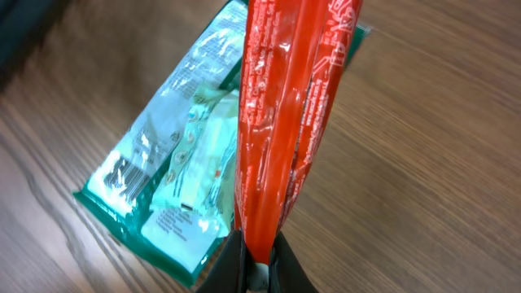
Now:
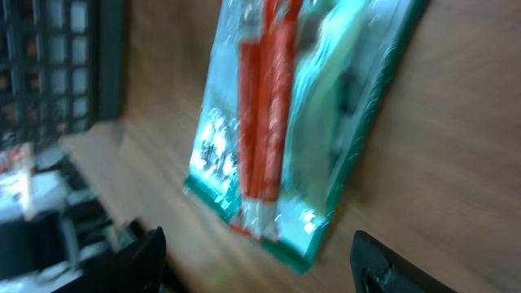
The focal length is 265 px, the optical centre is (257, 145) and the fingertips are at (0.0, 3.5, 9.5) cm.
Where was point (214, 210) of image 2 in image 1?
[104, 226]
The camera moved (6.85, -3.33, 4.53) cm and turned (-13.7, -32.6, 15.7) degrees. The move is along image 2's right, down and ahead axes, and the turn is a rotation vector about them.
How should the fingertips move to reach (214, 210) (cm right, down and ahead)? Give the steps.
Match in image 1: (104, 226)
Lens distortion: small
Corrected for the turn = (104, 226) rotated by (13.7, 32.6, -15.7) degrees = (285, 167)
Parallax in x = 285 - 214 = 71 px
Pixels from centre = 285 - 257 = 28 px
Depth = (focal length * move right - pixels from centre * move ahead) / parallax = (265 * 6.85 - 28 * 4.53) / 71 = (1815.25 - 126.84) / 71 = 1688.41 / 71 = 23.8 cm
Right of the camera = (x - centre x) * depth / focal length = (214 - 257) * 23.8 / 265 = -3.9 cm
Down from the camera = (y - centre y) * depth / focal length = (210 - 145) * 23.8 / 265 = 5.8 cm
Offset = (right, down, depth) - fingertips = (-3.9, 5.8, 23.8) - (0.0, 3.5, 9.5) = (-3.9, 2.3, 14.3) cm
If I closed now, would that point be between the fingertips? no
